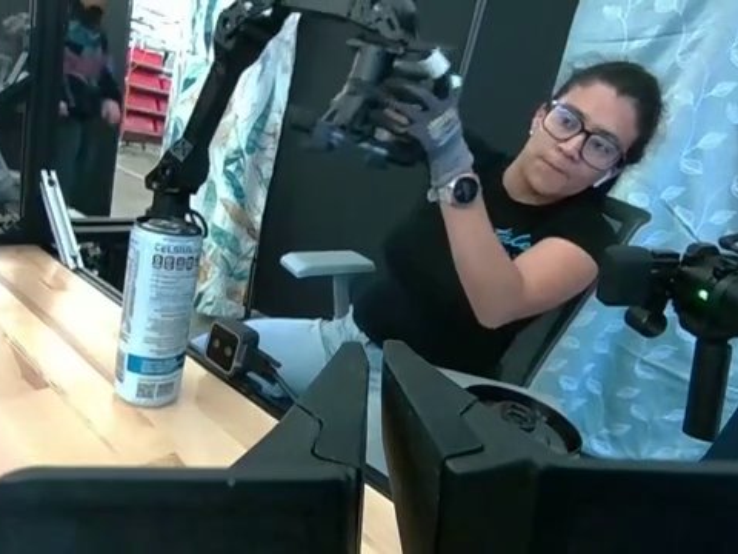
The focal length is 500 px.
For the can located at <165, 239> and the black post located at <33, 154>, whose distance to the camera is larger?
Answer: the black post
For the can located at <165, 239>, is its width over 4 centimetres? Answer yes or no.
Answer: yes
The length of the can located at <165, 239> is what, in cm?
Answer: 16 centimetres
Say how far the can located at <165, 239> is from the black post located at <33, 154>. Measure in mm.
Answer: 412 millimetres
